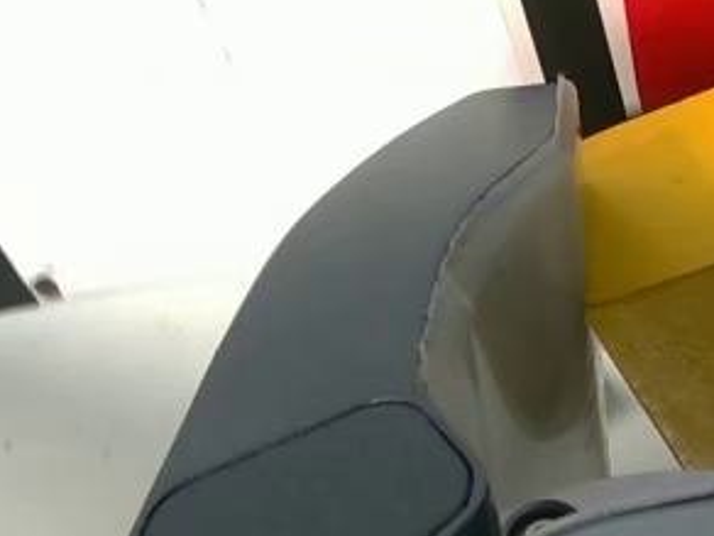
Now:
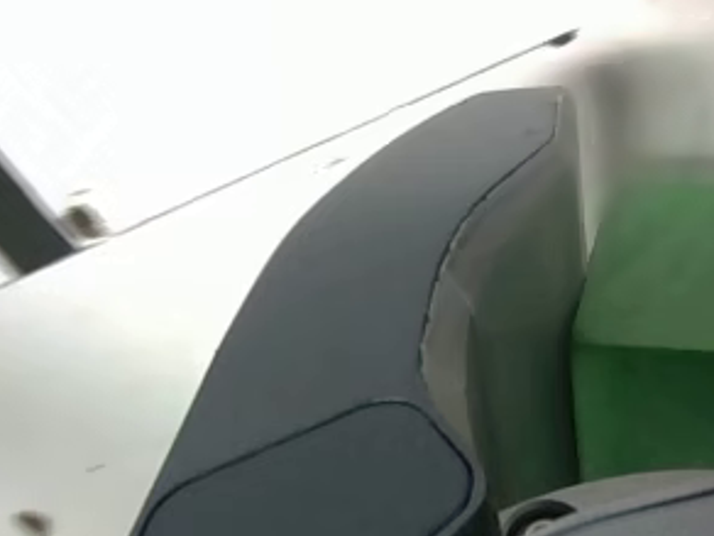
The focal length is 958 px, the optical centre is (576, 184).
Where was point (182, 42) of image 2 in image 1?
[150, 194]
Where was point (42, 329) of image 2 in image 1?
out of view
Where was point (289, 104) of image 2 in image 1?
[217, 240]
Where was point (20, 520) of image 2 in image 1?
out of view
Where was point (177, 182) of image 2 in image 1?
[125, 273]
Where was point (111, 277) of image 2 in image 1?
[59, 324]
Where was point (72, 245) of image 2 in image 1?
[34, 300]
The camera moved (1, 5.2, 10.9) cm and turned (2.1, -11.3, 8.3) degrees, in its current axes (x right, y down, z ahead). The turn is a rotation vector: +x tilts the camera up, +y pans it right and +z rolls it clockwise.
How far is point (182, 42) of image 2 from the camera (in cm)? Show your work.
In image 1: (150, 194)
Lens distortion: small
Without the rotation = (150, 194) rotated by (-2.1, 11.3, -8.3) degrees = (367, 272)
Shift in y = 272 - 42 = 230 px
Pixels from centre = 272 - 184 = 88 px
Depth = (focal length * move down - pixels from centre * move ahead) / shift = (958 * 5.2 - 88 * 10.9) / 230 = (4981.6 - 959.2) / 230 = 4022.4 / 230 = 17.5 cm
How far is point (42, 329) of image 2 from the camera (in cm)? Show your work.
In image 1: out of view, so can't triangulate
Depth ≈ 21.6 cm
